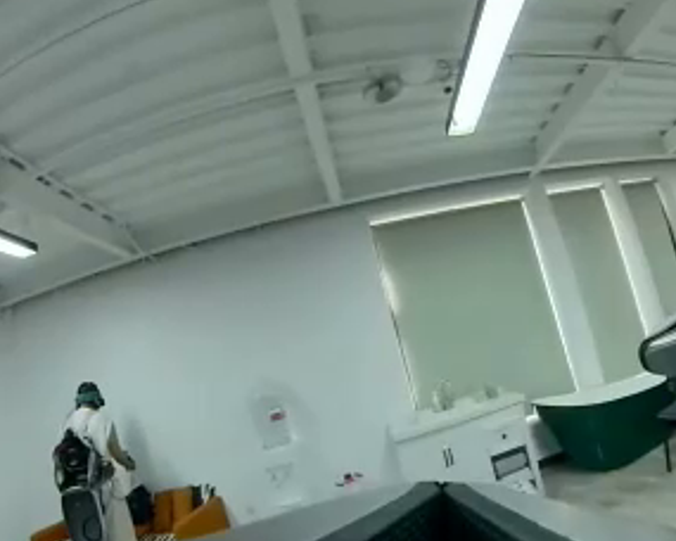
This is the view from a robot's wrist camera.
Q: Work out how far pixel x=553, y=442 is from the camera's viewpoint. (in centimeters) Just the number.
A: 259.6
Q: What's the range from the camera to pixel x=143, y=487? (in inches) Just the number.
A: 122.2
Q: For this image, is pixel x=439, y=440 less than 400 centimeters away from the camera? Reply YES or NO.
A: YES
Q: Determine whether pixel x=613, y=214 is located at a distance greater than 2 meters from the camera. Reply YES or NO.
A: YES
